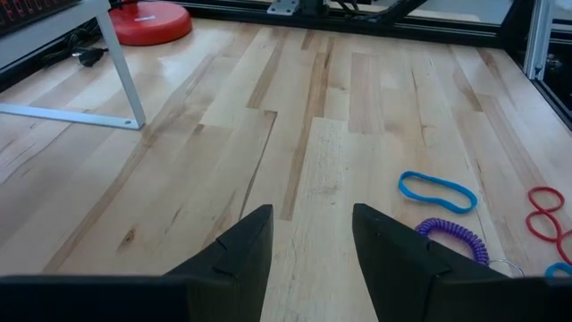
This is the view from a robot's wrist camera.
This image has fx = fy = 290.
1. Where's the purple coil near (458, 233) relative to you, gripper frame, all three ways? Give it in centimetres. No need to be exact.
Right by 13 cm / down by 8 cm / forward by 11 cm
